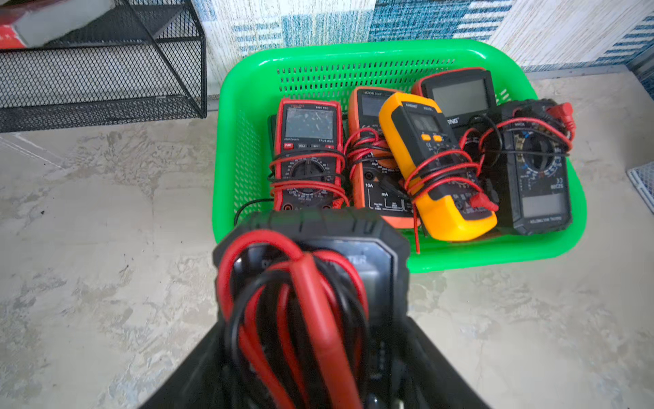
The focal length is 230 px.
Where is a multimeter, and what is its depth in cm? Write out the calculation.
Location: (455, 206)
Edges: (401, 92), (472, 239)
Size in pixels = √((472 - 401)² + (239 - 92)²) = 163 px
True size ≈ 13.9 cm
Depth = focal length × true size / size in pixels = 230 × 13.9 / 163 = 19.6 cm
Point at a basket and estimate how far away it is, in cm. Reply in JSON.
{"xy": [310, 73], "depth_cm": 29.1}
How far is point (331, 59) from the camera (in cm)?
28.1
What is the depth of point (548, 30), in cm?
36.5
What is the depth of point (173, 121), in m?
0.361
